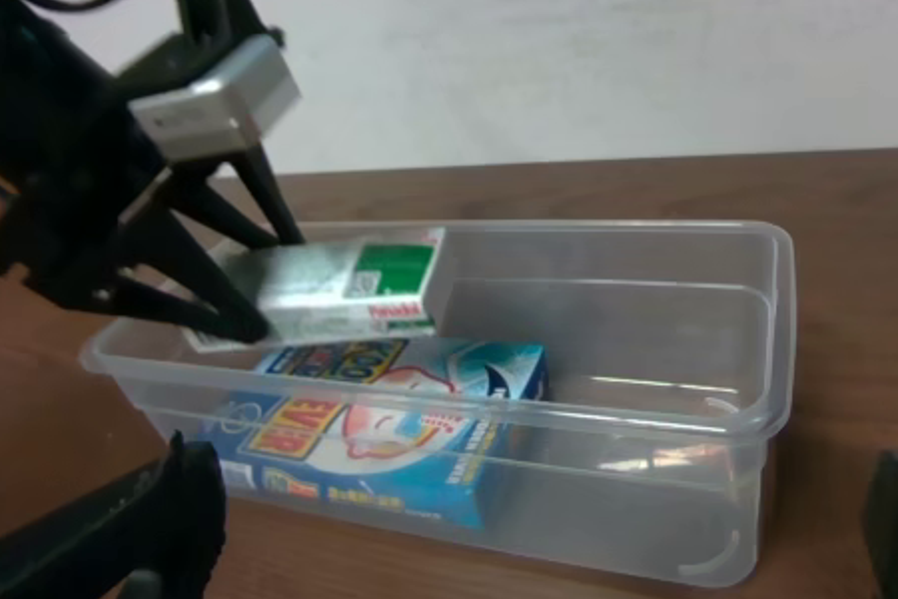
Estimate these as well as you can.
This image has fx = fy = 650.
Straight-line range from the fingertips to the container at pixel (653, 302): 0.245 m.
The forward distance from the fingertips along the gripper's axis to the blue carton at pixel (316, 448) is 0.168 m.
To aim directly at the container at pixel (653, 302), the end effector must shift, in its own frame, down.
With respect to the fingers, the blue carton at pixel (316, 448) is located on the left.
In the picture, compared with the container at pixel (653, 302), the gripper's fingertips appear lower.
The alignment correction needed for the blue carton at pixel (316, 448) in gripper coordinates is 0.108 m to the left and 0.135 m down.
